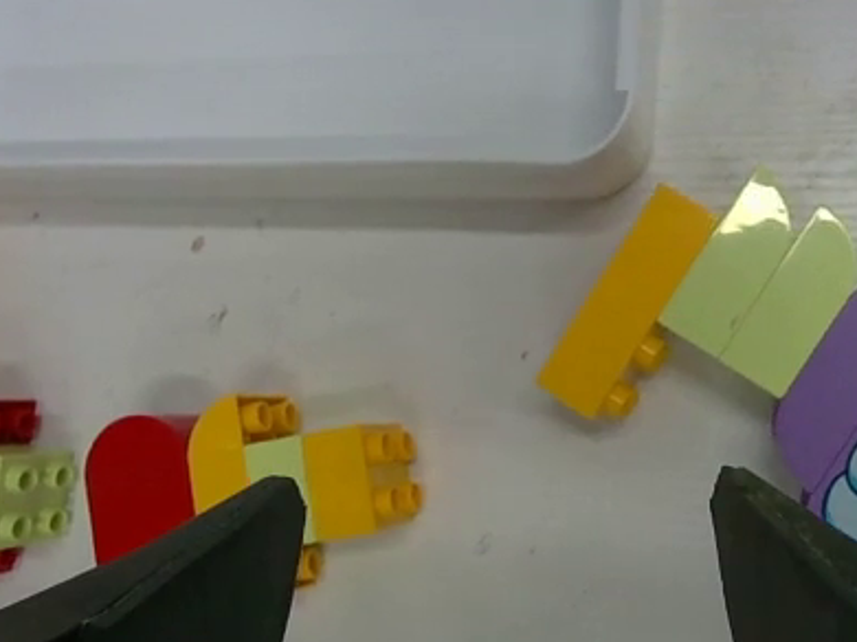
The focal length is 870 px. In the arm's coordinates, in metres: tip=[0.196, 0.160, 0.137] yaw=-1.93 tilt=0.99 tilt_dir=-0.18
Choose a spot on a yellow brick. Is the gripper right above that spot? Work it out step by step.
Yellow brick: pixel (611, 337)
Where the gripper would land: (620, 476)
Offset right in the picture ≈ 0.003 m
Offset up in the picture ≈ 0.038 m
Picture right, in the arm's axes = (cos(yaw), sin(yaw)) = (cos(-1.93), sin(-1.93)) = (-0.352, -0.936)
Picture up, in the arm's axes = (-sin(yaw), cos(yaw)) = (0.936, -0.352)
Move = offset right * picture right + offset up * picture up = 0.003 * (-0.352, -0.936) + 0.038 * (0.936, -0.352) = (0.035, -0.016) m
Goal = tip + move = (0.196, 0.160) + (0.035, -0.016) = (0.231, 0.144) m
Distance to move = sqrt(0.035^2 + (-0.016)^2) = 0.038 m
Lined up (within 0.02 m)? 0.038 >= 0.02, so no
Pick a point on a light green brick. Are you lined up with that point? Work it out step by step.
Light green brick: pixel (12, 491)
Where the gripper would land: (620, 476)
Offset right in the picture ≈ -0.199 m
Offset up in the picture ≈ -0.004 m
Picture right, in the arm's axes = (cos(yaw), sin(yaw)) = (cos(-1.93), sin(-1.93)) = (-0.352, -0.936)
Picture up, in the arm's axes = (-sin(yaw), cos(yaw)) = (0.936, -0.352)
Move = offset right * picture right + offset up * picture up = -0.199 * (-0.352, -0.936) + (-0.004) * (0.936, -0.352) = (0.066, 0.188) m
Goal = tip + move = (0.196, 0.160) + (0.066, 0.188) = (0.262, 0.348) m
Distance to move = sqrt(0.066^2 + 0.188^2) = 0.199 m
Lined up (within 0.02 m)? 0.199 >= 0.02, so no
